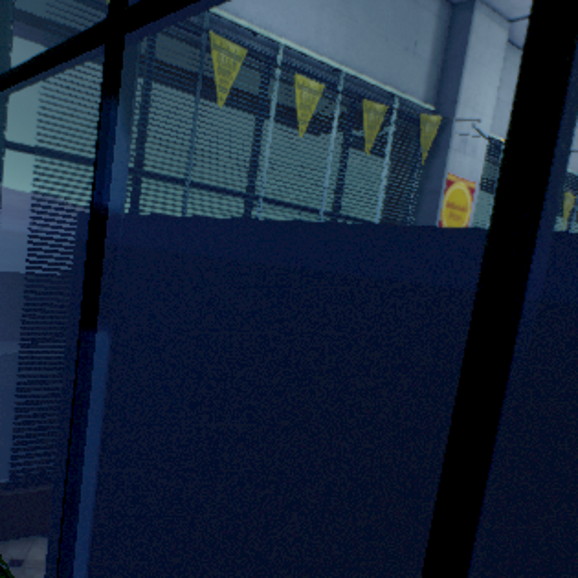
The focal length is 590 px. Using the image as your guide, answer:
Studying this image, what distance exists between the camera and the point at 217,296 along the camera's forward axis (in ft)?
5.91

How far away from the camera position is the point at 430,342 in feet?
4.16

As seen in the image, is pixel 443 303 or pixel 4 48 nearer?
pixel 443 303

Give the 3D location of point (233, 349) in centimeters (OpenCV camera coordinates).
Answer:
(-17, 18, 172)

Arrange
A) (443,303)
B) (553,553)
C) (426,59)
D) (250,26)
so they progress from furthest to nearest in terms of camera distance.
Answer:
(426,59), (250,26), (443,303), (553,553)

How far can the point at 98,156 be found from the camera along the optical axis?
4.91 feet

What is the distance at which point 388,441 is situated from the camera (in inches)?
51.8

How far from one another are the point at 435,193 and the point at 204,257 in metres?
5.00

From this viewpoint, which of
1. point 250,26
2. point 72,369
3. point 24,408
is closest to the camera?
point 72,369

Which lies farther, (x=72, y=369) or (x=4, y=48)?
(x=72, y=369)

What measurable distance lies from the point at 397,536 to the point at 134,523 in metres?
1.18

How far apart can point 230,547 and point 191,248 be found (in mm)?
943

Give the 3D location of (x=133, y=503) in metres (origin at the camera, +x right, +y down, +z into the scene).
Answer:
(-0.59, 0.81, 2.08)

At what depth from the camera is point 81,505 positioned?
5.06 feet

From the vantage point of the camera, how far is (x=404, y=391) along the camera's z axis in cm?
130

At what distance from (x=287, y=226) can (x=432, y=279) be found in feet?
1.54

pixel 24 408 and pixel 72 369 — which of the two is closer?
pixel 72 369

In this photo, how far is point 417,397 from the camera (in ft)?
4.19

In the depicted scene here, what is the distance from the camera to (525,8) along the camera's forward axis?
6487 millimetres

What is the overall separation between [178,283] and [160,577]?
3.35 ft

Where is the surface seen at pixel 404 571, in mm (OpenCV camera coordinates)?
(246, 616, 1255)

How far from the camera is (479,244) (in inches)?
47.7

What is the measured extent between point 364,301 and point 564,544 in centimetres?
62
